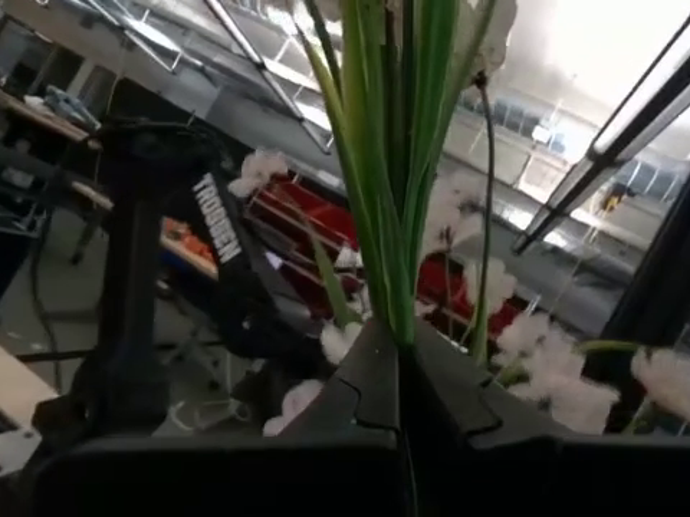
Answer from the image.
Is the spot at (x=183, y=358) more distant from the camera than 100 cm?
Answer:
Yes.
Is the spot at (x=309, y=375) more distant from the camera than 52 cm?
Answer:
No.
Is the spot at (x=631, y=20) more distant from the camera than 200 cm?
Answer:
Yes.
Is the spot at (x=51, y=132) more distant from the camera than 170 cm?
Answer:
Yes.
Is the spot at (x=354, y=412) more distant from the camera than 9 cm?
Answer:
No.
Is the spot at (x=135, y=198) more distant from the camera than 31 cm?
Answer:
Yes.
